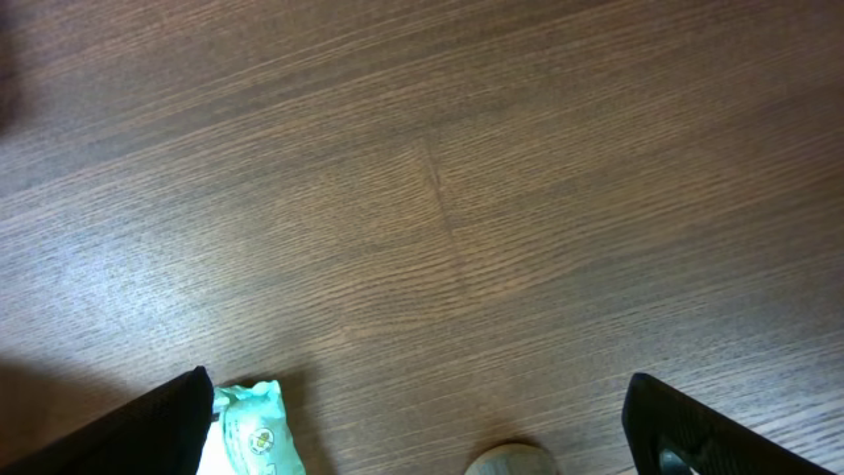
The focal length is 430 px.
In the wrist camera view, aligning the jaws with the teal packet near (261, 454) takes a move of 79 mm to the left and 118 mm down.
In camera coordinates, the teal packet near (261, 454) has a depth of 215 mm.
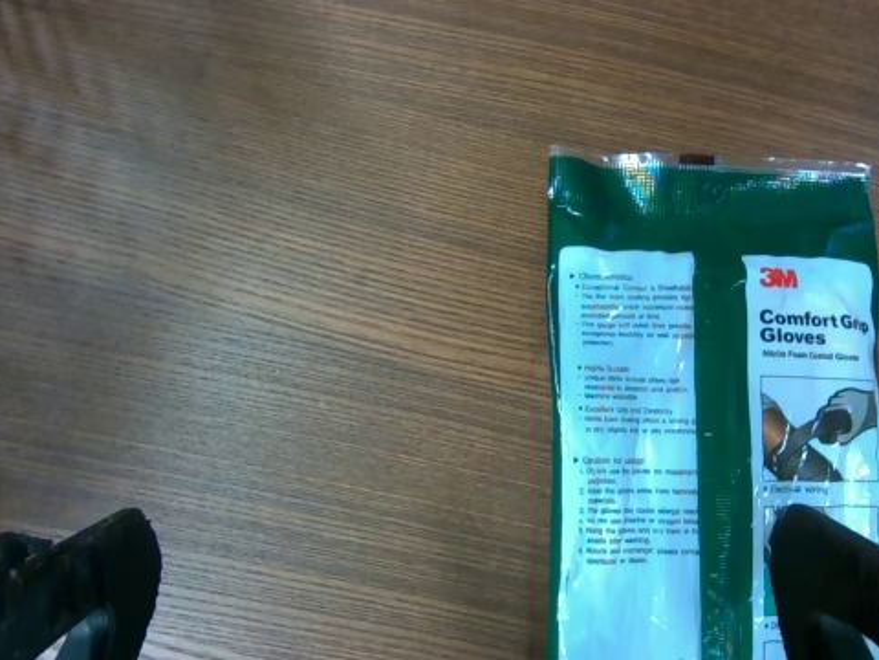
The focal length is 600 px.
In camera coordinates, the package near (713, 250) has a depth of 235 mm.
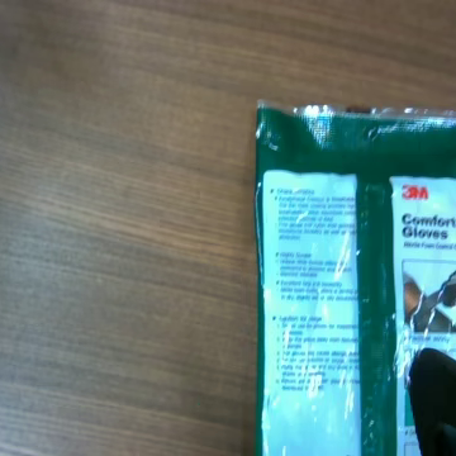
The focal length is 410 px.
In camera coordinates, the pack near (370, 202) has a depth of 232 mm.
